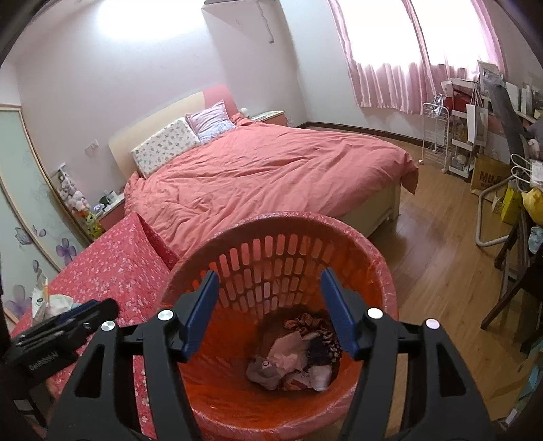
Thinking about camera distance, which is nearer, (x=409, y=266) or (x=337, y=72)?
(x=409, y=266)

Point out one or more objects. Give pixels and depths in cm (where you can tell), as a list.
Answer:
- orange slotted basket (278, 257): 32.9 cm
- white packet (41, 298)
- salmon quilt (271, 169): 100.9 cm

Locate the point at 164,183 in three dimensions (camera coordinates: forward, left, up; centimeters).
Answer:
(142.3, 81.9, 28.8)

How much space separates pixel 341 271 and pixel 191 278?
0.686ft

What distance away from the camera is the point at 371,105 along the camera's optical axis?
1.887 m

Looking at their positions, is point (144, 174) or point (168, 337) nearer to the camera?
point (168, 337)

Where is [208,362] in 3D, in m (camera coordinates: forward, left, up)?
(0.246, 0.092, -0.206)

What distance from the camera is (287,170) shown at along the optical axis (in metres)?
0.952

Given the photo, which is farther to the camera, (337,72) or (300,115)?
(300,115)

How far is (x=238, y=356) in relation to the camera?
329mm

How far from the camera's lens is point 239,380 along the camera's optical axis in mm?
283

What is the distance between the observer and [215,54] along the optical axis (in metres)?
1.836

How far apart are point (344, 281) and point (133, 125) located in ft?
7.924

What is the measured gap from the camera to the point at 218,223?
760 millimetres

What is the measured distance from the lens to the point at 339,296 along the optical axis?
0.087 meters

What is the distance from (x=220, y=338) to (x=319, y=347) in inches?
7.18

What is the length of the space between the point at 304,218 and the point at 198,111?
2260 mm

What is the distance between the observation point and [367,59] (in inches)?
61.01
